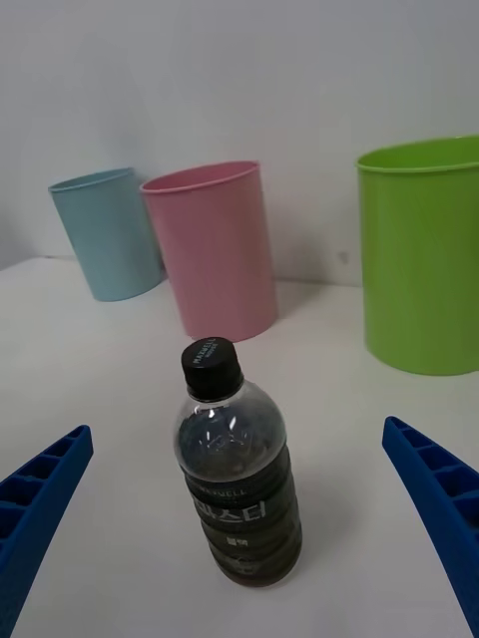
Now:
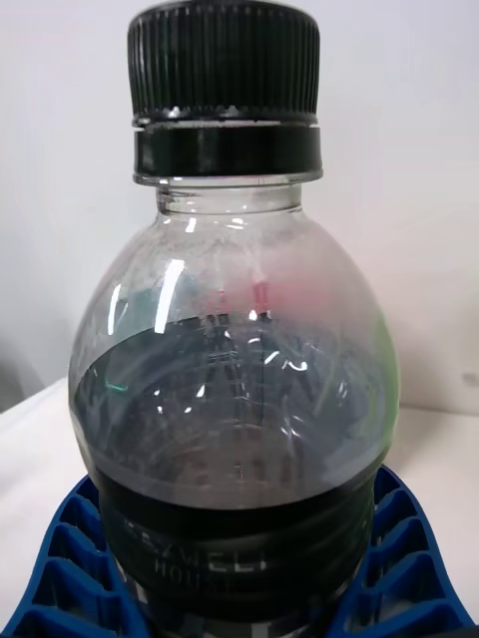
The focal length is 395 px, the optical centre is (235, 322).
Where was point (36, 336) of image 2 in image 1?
out of view
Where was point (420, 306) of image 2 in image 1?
[313, 197]
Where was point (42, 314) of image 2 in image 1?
out of view
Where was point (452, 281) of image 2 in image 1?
[335, 178]
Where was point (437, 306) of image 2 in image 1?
[324, 198]
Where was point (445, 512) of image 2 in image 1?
[309, 332]
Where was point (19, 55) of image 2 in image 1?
out of view
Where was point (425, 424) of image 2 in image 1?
[310, 289]
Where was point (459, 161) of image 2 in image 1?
[345, 83]
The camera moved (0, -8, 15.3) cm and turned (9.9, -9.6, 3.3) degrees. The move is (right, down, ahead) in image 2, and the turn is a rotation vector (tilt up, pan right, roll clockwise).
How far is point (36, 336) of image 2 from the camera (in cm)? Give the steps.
Match in image 1: out of view, so can't triangulate
Depth ≈ 128.1 cm
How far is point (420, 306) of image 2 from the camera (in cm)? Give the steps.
Match in image 1: (313, 197)
Lens distortion: small
Corrected for the turn = (313, 197) rotated by (-9.9, 9.6, -3.3) degrees = (375, 259)
Disparity in y = 259 - 306 = -47 px
Pixels from centre = 259 - 322 = -63 px
Depth = (focal length * move down - pixels from centre * move ahead) / disparity = (395 * (-8) - (-63) * 15.3) / (-47) = (-3160 - (-963.9)) / (-47) = -2196.1 / (-47) = 46.7 cm
